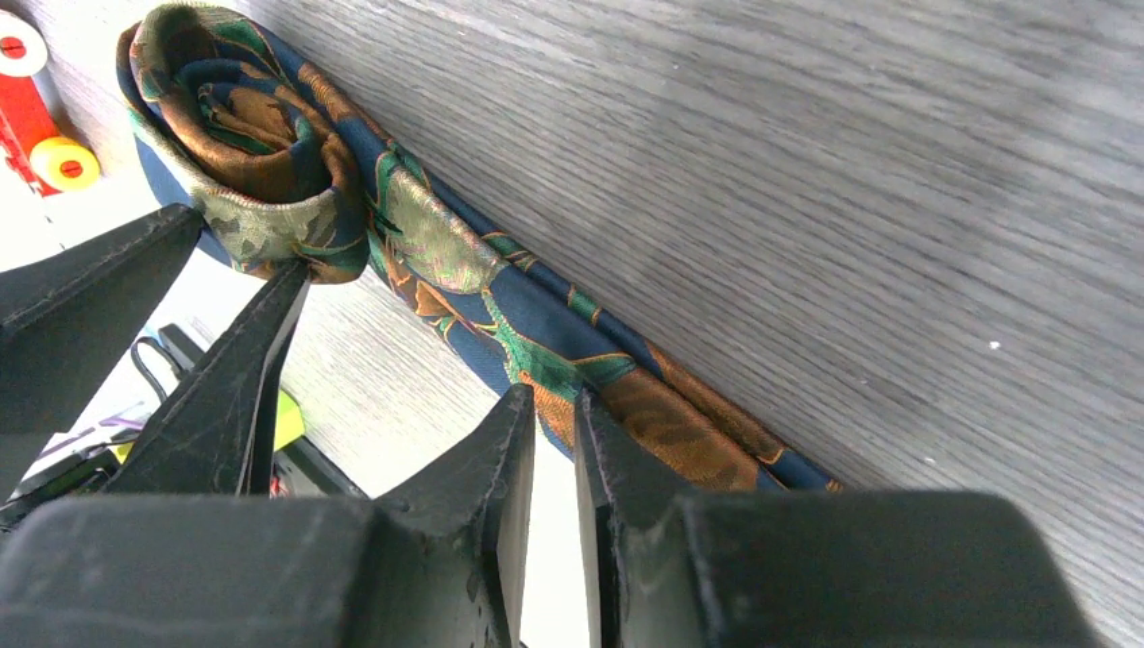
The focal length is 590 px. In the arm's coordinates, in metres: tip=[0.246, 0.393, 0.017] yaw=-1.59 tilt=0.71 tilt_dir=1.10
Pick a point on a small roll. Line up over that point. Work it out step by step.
Small roll: at (65, 165)
Where the gripper would land: (553, 402)
Offset right in the picture ≈ -0.339 m
Offset up in the picture ≈ -0.002 m
Picture right, in the arm's axes = (cos(yaw), sin(yaw)) = (cos(-1.59), sin(-1.59)) = (-0.019, -1.000)
Picture up, in the arm's axes = (-sin(yaw), cos(yaw)) = (1.000, -0.019)
Move = offset right · picture right + offset up · picture up = -0.339 · (-0.019, -1.000) + (-0.002) · (1.000, -0.019) = (0.004, 0.339) m
Goal = tip + move = (0.246, 0.393) + (0.004, 0.339) = (0.250, 0.732) m
Length of the move = √(0.004² + 0.339²) = 0.339 m
Lined up already (within 0.02 m)? 0.339 ≥ 0.02, so no
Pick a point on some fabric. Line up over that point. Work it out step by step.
Fabric: at (263, 151)
Where the gripper would land: (553, 402)
Offset right in the picture ≈ -0.075 m
Offset up in the picture ≈ 0.055 m
Picture right, in the arm's axes = (cos(yaw), sin(yaw)) = (cos(-1.59), sin(-1.59)) = (-0.019, -1.000)
Picture up, in the arm's axes = (-sin(yaw), cos(yaw)) = (1.000, -0.019)
Move = offset right · picture right + offset up · picture up = -0.075 · (-0.019, -1.000) + 0.055 · (1.000, -0.019) = (0.056, 0.074) m
Goal = tip + move = (0.246, 0.393) + (0.056, 0.074) = (0.302, 0.467) m
Length of the move = √(0.056² + 0.074²) = 0.093 m
Lined up already (within 0.02 m)? 0.093 ≥ 0.02, so no
